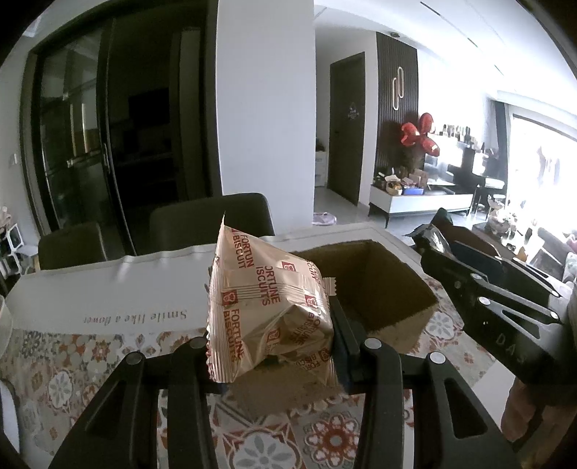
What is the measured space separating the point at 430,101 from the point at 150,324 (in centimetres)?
342.3

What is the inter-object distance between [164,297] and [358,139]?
2879mm

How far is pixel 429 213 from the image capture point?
8.069 feet

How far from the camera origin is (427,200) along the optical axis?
2.332m

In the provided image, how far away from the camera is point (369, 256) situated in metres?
0.322

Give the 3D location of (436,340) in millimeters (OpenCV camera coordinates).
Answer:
(267, 185, 303)

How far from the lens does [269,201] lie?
55.85 inches

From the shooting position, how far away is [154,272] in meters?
0.480

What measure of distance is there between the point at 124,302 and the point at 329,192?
3.339 metres

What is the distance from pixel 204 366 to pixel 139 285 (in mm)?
490

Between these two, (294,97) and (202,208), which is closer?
(202,208)

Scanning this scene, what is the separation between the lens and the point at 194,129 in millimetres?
1195

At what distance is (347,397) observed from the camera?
238 mm

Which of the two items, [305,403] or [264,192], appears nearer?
[305,403]

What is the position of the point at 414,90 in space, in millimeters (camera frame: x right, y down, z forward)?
(1550, -1797, 2019)

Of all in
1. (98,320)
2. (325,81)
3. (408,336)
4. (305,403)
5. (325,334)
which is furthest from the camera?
(325,81)

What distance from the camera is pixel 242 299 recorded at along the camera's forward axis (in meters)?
0.085

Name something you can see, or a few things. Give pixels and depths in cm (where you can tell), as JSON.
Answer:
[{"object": "patterned floral cloth", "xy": [69, 368]}, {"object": "open cardboard box", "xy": [390, 288], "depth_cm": 28.6}, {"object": "white runner", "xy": [105, 292], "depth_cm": 39.7}]
